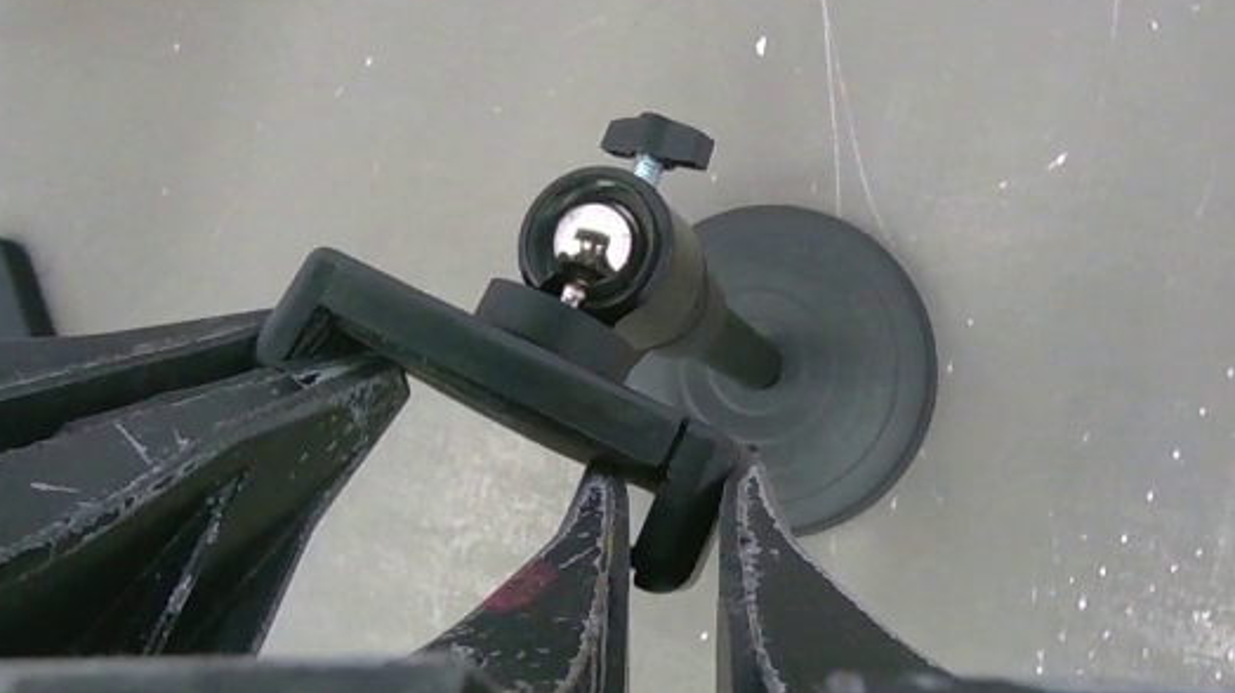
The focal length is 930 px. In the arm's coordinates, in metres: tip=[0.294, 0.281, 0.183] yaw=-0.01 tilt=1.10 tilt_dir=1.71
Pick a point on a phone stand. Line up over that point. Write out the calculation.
Phone stand: pixel (663, 312)
Spot straight below the gripper: (831, 515)
Gap right in the picture ≈ -0.005 m
Gap up in the picture ≈ 0.029 m
Picture right, in the arm's axes = (cos(yaw), sin(yaw)) = (cos(-0.01), sin(-0.01)) = (1.000, -0.010)
Picture up, in the arm's axes = (-sin(yaw), cos(yaw)) = (0.010, 1.000)
Move = gap right × picture right + gap up × picture up = -0.005 × (1.000, -0.010) + 0.029 × (0.010, 1.000) = (-0.005, 0.029) m
Target = tip + move = (0.294, 0.281) + (-0.005, 0.029) = (0.289, 0.310) m
Length of the move = √((-0.005)² + 0.029²) = 0.029 m
Lined up before the move (within 0.02 m)? 0.029 ≥ 0.02, so no
